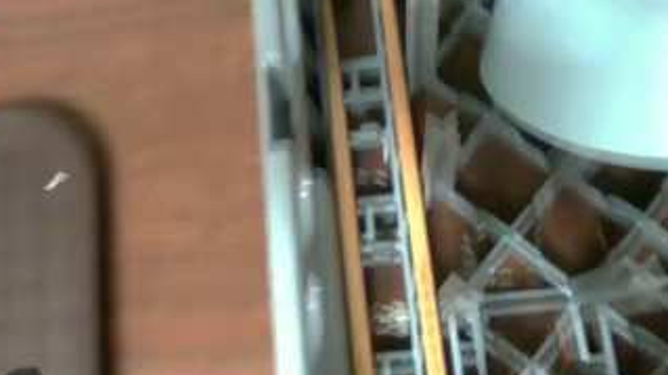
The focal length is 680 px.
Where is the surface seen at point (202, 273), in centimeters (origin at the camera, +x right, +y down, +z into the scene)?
(-6.2, 4.0, 31.5)

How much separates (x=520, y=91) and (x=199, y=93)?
0.17 meters

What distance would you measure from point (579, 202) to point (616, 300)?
44 mm

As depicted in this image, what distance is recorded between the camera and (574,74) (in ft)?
0.70

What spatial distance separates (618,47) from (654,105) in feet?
0.07

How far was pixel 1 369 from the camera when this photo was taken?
12.32 inches

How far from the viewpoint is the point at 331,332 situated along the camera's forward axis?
9.87 inches

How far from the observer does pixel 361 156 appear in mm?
309

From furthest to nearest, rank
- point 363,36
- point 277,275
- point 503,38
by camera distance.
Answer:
point 363,36, point 503,38, point 277,275

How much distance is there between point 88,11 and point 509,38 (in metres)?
0.23

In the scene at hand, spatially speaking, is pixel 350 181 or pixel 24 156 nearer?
pixel 350 181

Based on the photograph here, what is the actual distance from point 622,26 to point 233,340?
203 millimetres

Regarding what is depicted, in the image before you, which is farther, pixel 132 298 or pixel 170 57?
pixel 170 57

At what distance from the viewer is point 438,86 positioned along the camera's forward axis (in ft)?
1.00

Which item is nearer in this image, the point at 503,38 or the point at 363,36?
the point at 503,38

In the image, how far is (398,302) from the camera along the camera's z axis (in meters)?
0.29

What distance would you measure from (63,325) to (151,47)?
14.5 cm

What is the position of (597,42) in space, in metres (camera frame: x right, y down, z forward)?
(0.079, -0.043, 0.205)

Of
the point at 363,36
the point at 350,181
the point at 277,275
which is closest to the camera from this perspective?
the point at 277,275

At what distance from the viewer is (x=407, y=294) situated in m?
0.29

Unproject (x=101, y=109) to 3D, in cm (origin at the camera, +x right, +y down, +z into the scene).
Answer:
(-11.9, -4.0, 34.1)

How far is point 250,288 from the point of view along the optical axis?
311 millimetres

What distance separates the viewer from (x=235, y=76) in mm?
337
